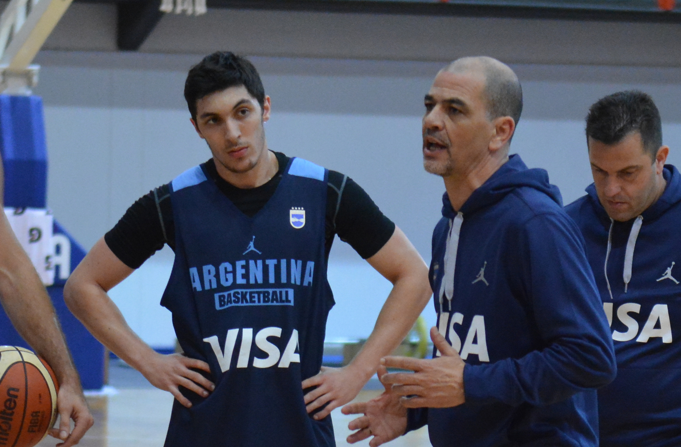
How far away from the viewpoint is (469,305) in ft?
16.4

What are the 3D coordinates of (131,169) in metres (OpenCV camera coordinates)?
(-2.74, -0.71, 27.20)

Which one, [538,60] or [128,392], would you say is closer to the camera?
[128,392]

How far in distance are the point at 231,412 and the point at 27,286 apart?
0.70 metres

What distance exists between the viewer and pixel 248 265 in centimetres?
594

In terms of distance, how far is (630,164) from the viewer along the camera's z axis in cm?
637

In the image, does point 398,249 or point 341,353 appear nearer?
point 398,249

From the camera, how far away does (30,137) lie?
19416 mm

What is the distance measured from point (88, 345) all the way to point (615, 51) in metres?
10.7

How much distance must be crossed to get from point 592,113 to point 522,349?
5.70 feet

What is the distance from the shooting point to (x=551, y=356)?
4520 millimetres

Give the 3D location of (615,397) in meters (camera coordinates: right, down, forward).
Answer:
(0.85, 0.54, 6.39)

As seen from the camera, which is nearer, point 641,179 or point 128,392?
point 641,179

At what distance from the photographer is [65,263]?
66.2 feet

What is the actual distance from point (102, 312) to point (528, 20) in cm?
2243

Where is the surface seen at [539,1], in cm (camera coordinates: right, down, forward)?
(251, -280, 2611)

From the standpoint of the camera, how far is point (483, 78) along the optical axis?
16.8ft

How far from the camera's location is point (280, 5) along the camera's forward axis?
26.5 m

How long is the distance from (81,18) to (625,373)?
20.9 meters

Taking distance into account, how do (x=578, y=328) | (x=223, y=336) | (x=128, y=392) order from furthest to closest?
(x=128, y=392)
(x=223, y=336)
(x=578, y=328)

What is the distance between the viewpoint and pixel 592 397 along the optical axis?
5.14m

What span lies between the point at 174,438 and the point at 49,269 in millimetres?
13640

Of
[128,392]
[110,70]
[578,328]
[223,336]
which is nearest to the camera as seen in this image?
[578,328]
